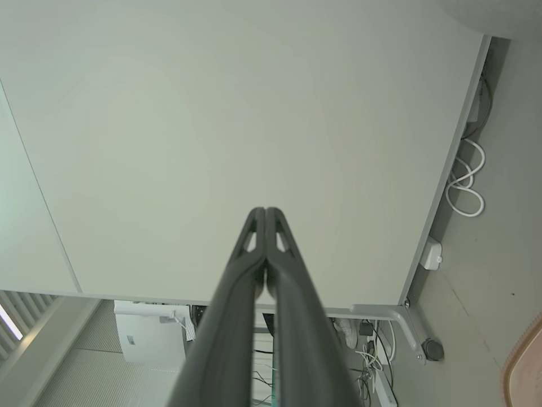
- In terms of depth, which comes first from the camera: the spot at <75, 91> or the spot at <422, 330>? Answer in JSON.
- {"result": "spot at <75, 91>"}
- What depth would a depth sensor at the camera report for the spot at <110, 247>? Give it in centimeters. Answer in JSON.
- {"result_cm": 92.0}
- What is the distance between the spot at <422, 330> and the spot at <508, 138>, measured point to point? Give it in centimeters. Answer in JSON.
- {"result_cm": 71.0}
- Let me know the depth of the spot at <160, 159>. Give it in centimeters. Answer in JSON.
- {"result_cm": 75.9}
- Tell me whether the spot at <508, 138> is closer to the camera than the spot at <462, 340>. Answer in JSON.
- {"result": true}
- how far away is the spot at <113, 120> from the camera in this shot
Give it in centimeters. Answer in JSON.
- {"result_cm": 70.7}
